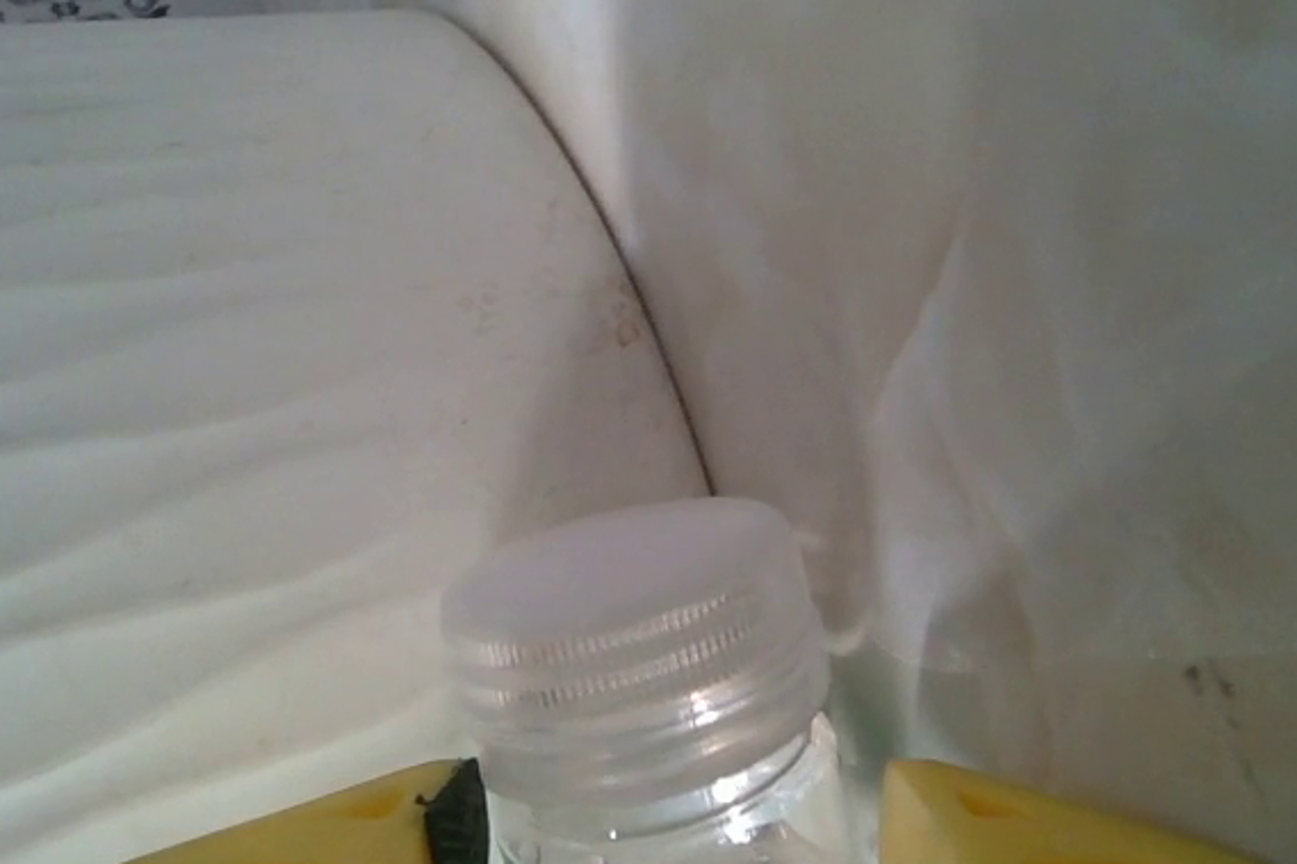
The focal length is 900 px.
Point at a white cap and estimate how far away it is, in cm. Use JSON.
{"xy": [639, 655], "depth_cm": 8.4}
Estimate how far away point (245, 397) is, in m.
0.107
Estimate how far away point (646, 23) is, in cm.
10.7
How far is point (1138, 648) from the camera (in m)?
0.072
